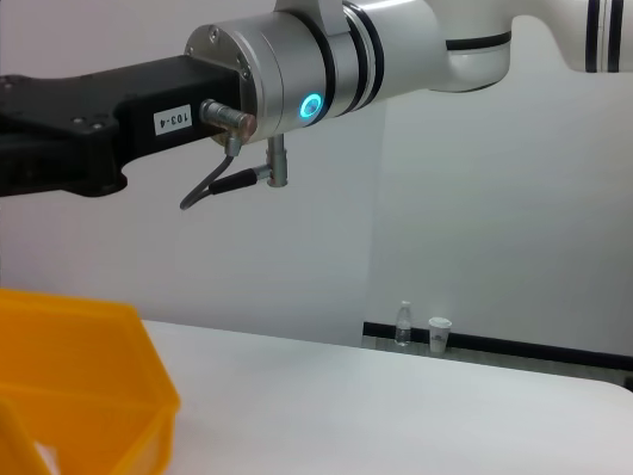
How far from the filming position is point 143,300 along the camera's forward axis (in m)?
0.798

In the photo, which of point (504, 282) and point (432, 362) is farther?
point (504, 282)

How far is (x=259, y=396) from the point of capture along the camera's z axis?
61.3 cm

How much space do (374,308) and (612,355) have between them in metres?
0.904

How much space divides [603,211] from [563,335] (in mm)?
504

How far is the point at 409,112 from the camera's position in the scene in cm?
259.6

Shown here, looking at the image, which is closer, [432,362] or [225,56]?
[225,56]

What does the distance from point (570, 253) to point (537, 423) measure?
2202 mm

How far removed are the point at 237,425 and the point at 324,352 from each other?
0.570 ft

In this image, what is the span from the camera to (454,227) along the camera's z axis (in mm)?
2702

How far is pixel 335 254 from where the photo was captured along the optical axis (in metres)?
0.766

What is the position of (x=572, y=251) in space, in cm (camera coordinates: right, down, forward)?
(93.8, 5.0, 267.0)

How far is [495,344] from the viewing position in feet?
9.444

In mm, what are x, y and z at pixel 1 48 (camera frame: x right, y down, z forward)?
(-323, -194, 750)

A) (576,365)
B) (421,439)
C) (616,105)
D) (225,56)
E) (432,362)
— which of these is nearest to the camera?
(225,56)

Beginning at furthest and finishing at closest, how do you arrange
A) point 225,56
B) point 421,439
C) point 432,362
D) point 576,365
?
point 576,365
point 432,362
point 421,439
point 225,56

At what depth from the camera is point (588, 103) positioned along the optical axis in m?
2.507

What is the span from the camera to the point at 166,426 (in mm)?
444

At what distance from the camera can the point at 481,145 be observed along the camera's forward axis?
102.15 inches

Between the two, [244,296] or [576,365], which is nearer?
[244,296]

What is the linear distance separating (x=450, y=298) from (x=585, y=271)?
502 mm

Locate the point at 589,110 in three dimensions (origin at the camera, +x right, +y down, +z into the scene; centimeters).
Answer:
(94.2, -43.9, 251.3)

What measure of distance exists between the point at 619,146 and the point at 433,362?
2.095 metres
